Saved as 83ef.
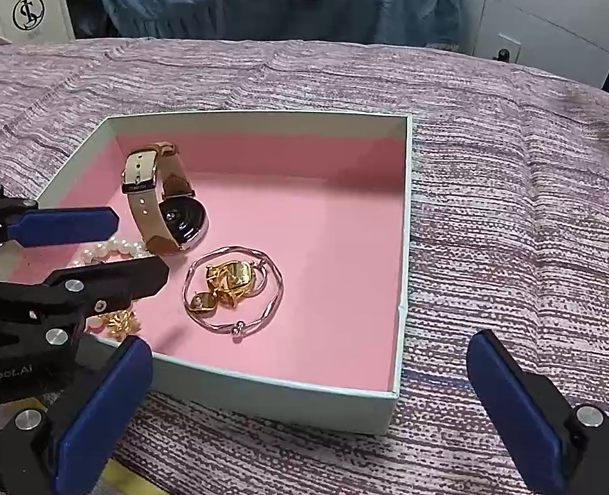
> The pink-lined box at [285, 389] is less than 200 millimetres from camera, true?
yep
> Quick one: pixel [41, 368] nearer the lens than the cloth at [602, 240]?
yep
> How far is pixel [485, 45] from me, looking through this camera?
about 1091 millimetres
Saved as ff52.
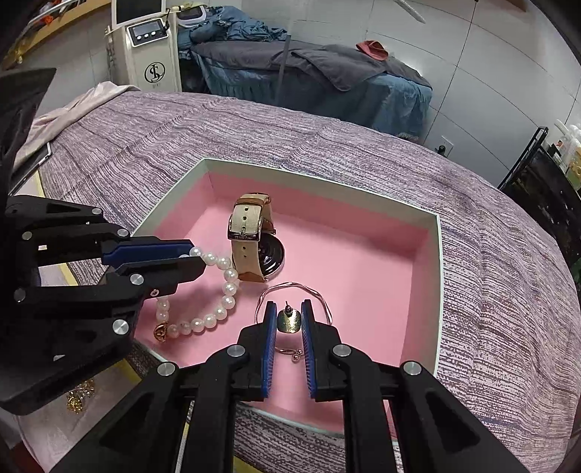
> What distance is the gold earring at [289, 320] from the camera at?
about 120 millimetres
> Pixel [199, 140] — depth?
about 286 millimetres
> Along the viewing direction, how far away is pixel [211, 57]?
about 1063 millimetres
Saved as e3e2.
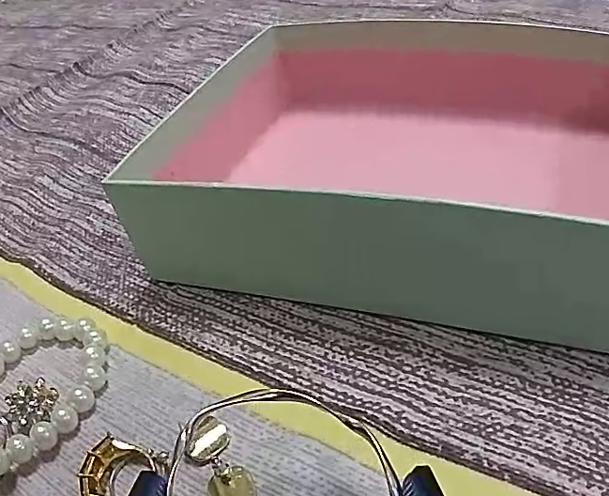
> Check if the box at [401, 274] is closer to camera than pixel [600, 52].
yep
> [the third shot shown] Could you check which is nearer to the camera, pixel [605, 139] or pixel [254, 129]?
pixel [605, 139]
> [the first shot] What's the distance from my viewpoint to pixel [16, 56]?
about 464 millimetres
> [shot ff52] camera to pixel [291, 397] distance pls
about 115 millimetres
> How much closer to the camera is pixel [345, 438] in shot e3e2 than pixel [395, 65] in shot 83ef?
176 millimetres
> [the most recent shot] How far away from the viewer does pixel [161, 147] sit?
about 226 millimetres
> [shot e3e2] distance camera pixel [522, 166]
about 239 millimetres
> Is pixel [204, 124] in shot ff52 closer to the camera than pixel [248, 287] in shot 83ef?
nope
